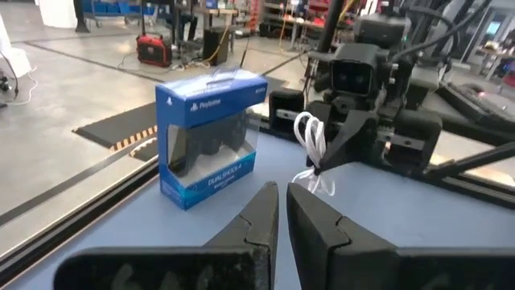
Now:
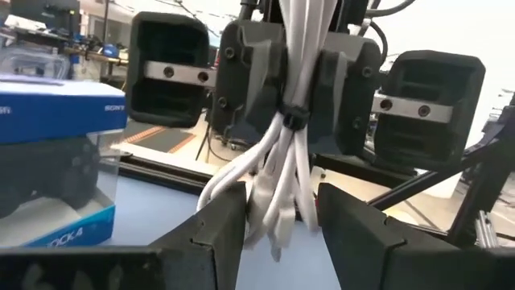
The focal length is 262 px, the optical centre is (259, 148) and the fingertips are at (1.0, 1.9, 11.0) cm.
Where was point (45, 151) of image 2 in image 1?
[226, 120]
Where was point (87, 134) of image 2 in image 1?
[245, 109]
